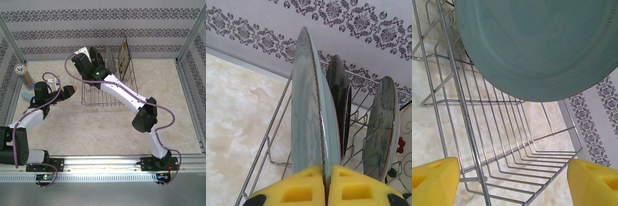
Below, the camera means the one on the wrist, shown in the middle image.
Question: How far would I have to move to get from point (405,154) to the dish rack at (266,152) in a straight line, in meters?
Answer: 0.276 meters.

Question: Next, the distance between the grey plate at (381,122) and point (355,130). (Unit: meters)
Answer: 0.109 meters.

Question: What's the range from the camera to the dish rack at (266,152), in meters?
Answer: 0.364 meters.

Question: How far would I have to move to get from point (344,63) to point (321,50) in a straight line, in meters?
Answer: 0.064 meters.

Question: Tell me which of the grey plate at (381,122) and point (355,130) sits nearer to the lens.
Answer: The grey plate at (381,122).

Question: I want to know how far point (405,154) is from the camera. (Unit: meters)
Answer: 0.352 meters.

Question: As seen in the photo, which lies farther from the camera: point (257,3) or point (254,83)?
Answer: Point (254,83).

